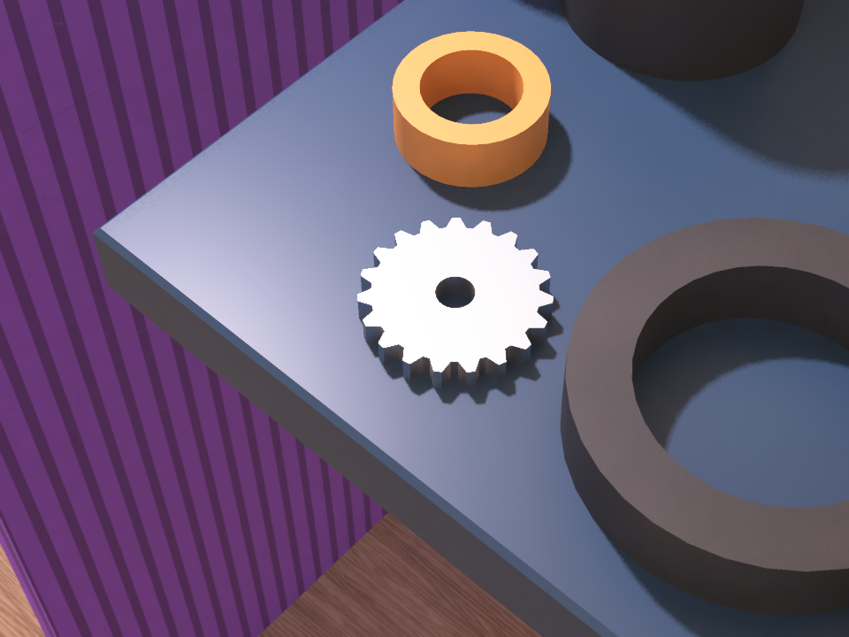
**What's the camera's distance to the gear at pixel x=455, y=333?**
roughly 43.2 cm

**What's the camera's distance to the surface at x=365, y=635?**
roughly 117.7 cm

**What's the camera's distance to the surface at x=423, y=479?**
roughly 41.3 cm

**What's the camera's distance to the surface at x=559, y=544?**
roughly 40.1 cm

